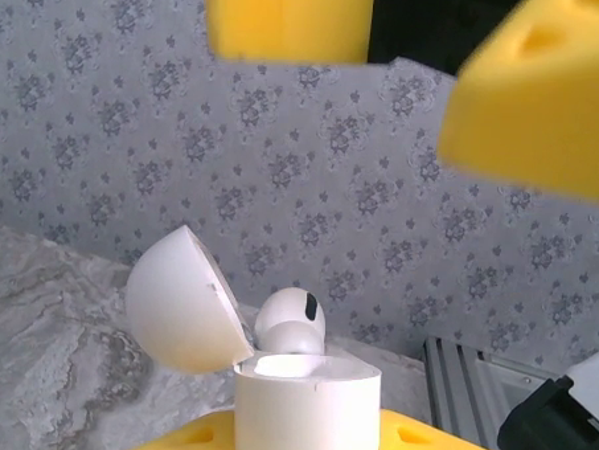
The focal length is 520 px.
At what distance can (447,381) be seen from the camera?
0.62 meters

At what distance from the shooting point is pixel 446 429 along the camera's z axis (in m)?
0.54

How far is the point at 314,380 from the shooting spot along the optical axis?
0.222ft

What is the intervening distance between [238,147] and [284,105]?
8.0cm

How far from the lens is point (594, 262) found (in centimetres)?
65.0

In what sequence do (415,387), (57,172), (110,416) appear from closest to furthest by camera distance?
(110,416)
(415,387)
(57,172)

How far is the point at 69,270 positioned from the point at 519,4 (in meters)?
0.59

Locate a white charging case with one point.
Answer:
[306, 436]

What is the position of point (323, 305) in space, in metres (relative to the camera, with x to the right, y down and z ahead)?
(0.033, 0.111, 0.717)

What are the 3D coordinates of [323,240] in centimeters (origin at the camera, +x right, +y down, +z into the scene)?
(3.1, 2.1, 69.0)

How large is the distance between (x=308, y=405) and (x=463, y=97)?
1.83 inches

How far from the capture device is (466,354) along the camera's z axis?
69.0 centimetres

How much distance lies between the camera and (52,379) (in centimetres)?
44.8

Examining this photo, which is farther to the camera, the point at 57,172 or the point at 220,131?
the point at 57,172

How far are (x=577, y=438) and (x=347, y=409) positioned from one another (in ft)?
1.15

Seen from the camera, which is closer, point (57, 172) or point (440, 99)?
point (440, 99)

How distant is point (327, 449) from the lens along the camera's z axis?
0.215ft

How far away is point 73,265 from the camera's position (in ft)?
2.06
